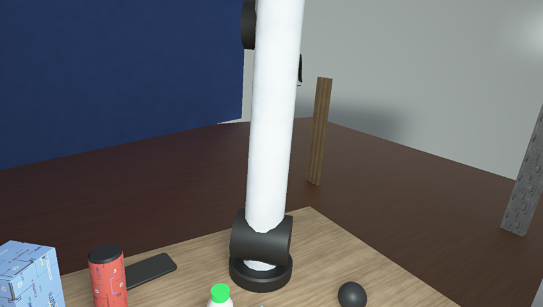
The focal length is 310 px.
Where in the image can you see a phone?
[148, 270]

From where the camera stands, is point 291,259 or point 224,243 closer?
point 291,259

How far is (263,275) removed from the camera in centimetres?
64.4

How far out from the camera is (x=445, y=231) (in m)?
2.546

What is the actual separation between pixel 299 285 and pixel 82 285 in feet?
1.469

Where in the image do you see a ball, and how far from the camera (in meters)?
(351, 295), 0.588 meters

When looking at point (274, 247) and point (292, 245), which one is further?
point (292, 245)

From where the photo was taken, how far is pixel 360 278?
707 mm

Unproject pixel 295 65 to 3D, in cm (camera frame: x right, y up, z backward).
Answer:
(4.3, 15.8, -55.6)

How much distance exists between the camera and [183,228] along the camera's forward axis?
7.629 ft

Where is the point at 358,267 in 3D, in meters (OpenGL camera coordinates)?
(0.208, -0.274, -0.743)

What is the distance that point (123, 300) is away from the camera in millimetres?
555

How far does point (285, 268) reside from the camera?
2.190ft

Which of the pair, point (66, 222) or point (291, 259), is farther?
point (66, 222)

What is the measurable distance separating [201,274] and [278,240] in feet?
0.668

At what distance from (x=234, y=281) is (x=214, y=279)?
0.046 metres

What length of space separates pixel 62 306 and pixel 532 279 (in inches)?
104.05

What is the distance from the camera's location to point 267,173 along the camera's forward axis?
0.594 m

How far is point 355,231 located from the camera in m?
2.441
